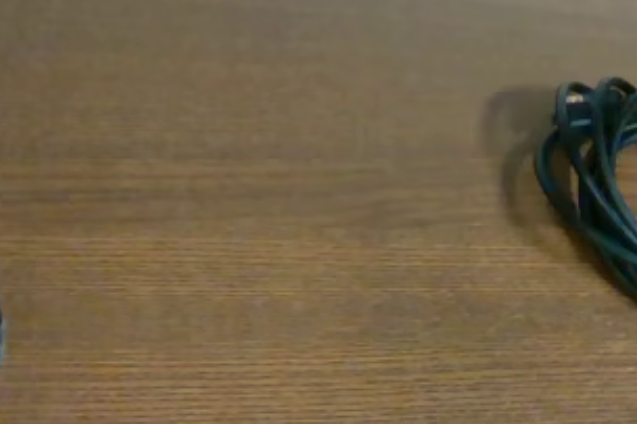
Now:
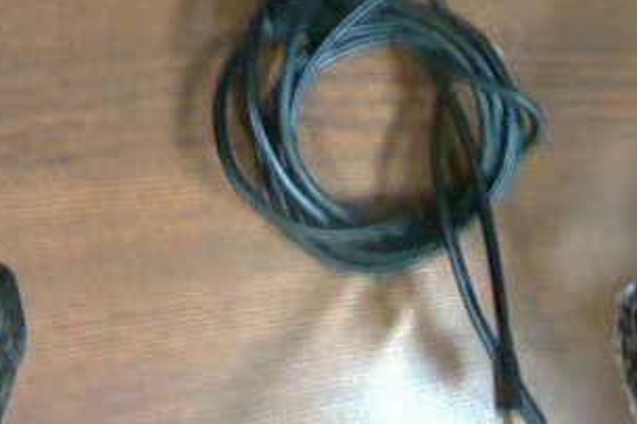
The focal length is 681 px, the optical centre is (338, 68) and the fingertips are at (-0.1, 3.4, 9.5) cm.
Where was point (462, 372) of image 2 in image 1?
out of view
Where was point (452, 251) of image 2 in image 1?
out of view
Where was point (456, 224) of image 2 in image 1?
out of view
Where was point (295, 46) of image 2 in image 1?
[597, 130]
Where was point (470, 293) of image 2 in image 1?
out of view
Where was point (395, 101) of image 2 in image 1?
out of view
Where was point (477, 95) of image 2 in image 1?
out of view
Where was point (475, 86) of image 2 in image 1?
out of view
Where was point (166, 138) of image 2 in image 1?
[499, 214]
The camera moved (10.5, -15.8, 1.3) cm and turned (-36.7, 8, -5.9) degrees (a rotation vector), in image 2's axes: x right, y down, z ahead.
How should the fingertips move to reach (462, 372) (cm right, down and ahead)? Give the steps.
Same point in image 1: out of view, so can't triangulate
Depth ≈ 30.8 cm
Right of the camera ≈ 5.6 cm
Down from the camera ≈ 13.9 cm
From the fingertips = (right, down, depth) - fingertips = (5.6, 13.9, 30.8) - (-0.1, 3.4, 9.5) = (5.7, 10.5, 21.3) cm
Between the fingers? no
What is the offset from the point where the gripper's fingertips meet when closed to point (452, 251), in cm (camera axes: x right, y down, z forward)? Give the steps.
Same point in image 1: out of view, so can't triangulate
Depth ≈ 30.1 cm
Right of the camera = (x - centre x) * depth / focal length = (452 - 338) * 30.1 / 681 = 5.0 cm
Down from the camera = (y - centre y) * depth / focal length = (251 - 68) * 30.1 / 681 = 8.1 cm
From the fingertips = (right, down, depth) - fingertips = (5.0, 8.1, 30.1) - (-0.1, 3.4, 9.5) = (5.1, 4.7, 20.6) cm
Between the fingers? no
